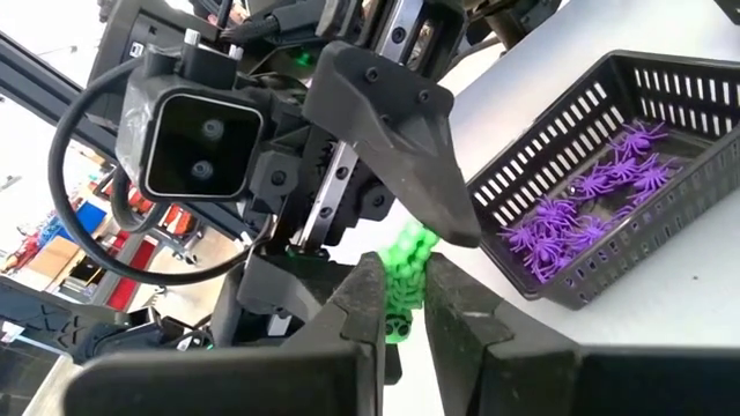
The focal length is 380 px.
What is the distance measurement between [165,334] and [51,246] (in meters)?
3.24

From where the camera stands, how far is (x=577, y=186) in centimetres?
26.3

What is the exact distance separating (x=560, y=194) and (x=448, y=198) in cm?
19.5

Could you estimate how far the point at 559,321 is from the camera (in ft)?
0.74

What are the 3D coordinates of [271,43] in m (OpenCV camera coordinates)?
(-0.055, -0.091, 0.206)

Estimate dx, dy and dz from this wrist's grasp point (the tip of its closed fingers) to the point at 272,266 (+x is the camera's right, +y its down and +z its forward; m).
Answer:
(-0.051, 0.006, 0.046)

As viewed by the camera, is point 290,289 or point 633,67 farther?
point 633,67

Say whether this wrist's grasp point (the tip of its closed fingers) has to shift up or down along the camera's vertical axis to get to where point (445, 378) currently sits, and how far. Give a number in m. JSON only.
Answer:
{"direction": "down", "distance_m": 0.020}

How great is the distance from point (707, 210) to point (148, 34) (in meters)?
0.31

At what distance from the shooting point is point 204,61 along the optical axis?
0.473 feet

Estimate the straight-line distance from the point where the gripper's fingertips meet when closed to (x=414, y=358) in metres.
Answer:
0.20

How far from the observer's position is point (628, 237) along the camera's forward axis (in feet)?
0.62

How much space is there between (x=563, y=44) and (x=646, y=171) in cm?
20.8

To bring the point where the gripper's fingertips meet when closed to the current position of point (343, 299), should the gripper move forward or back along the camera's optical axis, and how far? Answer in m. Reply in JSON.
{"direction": "back", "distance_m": 0.037}

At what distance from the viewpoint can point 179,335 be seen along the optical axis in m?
0.53

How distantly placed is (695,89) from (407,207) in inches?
8.56

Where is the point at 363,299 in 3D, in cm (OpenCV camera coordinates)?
(-0.1, 1.8, 7.2)

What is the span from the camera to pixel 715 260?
18.9 cm

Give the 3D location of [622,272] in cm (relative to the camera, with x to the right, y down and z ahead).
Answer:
(14.3, 3.7, 20.9)

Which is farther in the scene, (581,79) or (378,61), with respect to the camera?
(581,79)

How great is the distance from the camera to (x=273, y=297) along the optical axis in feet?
0.52

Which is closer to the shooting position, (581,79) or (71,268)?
(581,79)

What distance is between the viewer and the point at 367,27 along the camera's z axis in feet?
0.50

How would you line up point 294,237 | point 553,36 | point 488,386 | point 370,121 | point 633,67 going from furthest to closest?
1. point 553,36
2. point 633,67
3. point 294,237
4. point 370,121
5. point 488,386

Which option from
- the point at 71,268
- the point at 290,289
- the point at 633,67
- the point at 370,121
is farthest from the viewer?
the point at 71,268

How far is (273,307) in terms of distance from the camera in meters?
0.17

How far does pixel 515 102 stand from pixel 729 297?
25.9cm
